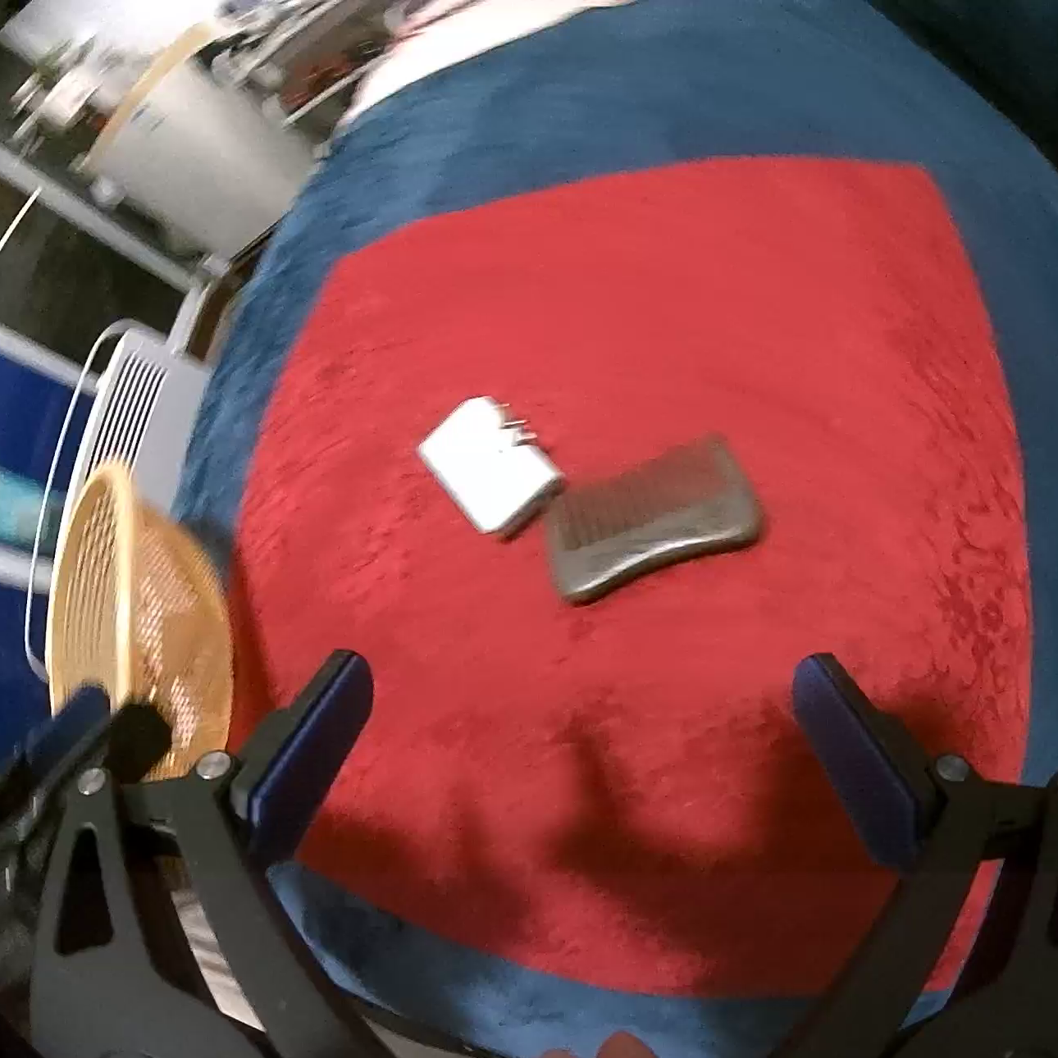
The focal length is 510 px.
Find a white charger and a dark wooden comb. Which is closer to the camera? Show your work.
White charger: at (490, 474), depth ≈ 23.1 cm
Dark wooden comb: at (654, 517), depth ≈ 20.8 cm
Comparison: 20.8 < 23.1
Closer: dark wooden comb
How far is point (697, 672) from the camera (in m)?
0.19
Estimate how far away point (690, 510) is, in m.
0.20
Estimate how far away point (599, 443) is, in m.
0.23
